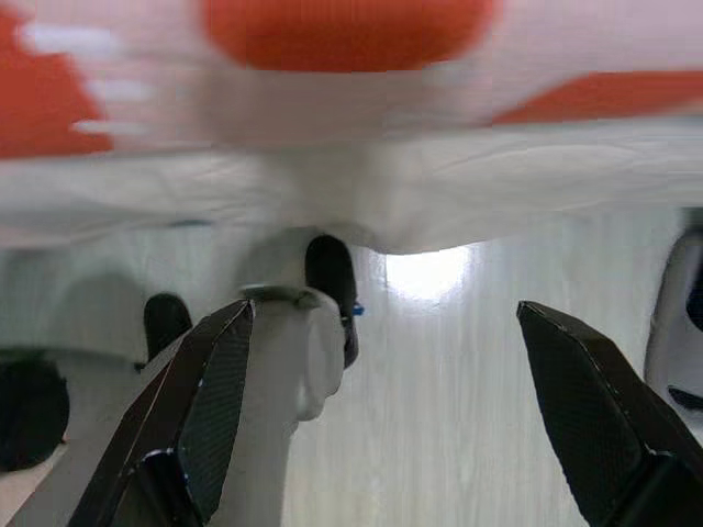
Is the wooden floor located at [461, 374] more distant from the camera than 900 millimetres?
no
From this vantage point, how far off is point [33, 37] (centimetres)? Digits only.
9.2
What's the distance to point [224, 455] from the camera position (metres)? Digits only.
0.087
